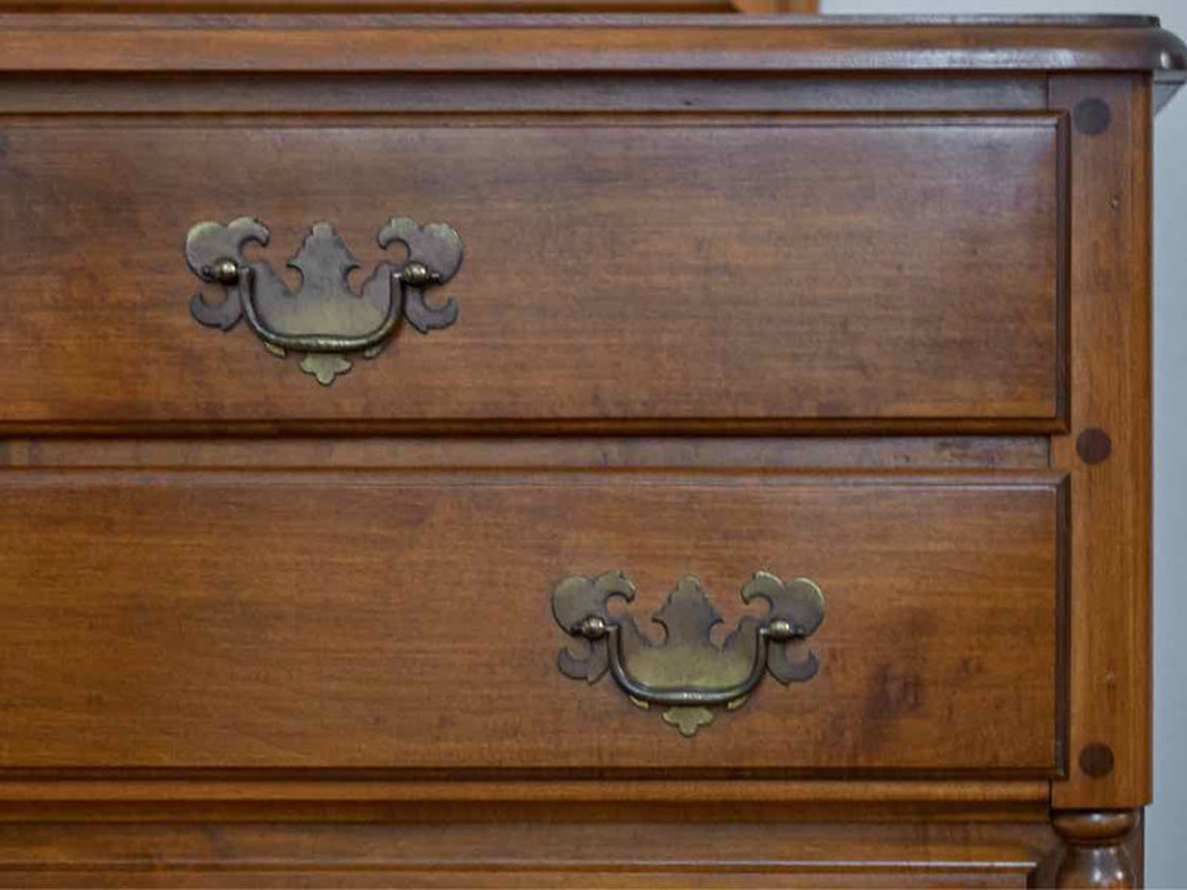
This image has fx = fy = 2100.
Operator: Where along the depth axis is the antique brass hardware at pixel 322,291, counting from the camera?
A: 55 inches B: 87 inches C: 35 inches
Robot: C
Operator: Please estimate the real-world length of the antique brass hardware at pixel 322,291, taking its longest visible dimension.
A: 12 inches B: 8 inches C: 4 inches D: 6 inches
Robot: C
